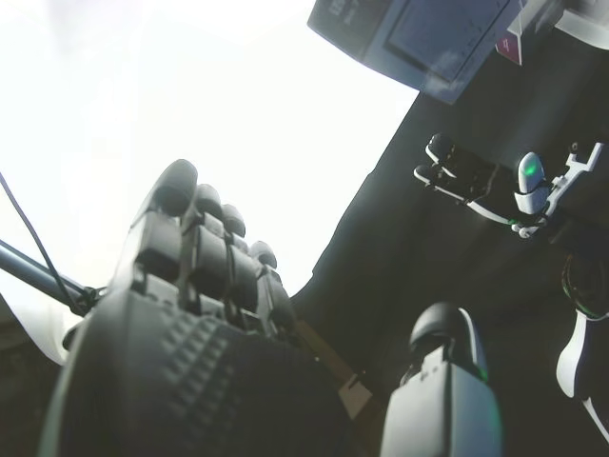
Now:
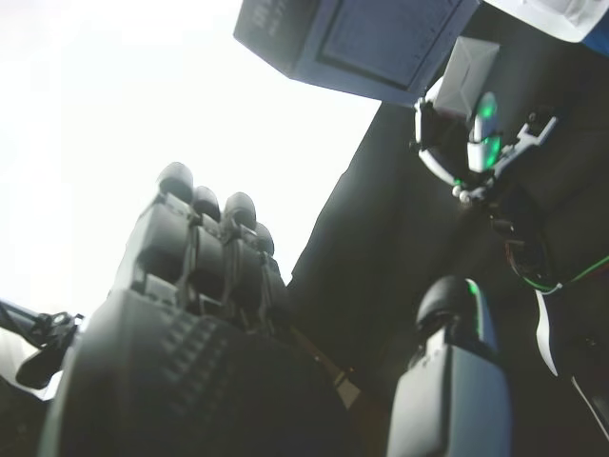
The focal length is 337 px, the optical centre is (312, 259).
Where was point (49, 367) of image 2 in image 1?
hidden
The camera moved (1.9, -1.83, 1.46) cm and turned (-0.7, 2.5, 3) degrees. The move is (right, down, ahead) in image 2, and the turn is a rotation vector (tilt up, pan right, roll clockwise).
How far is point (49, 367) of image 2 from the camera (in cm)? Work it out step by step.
Match in image 1: hidden, so can't triangulate
Depth: about 34.8 cm
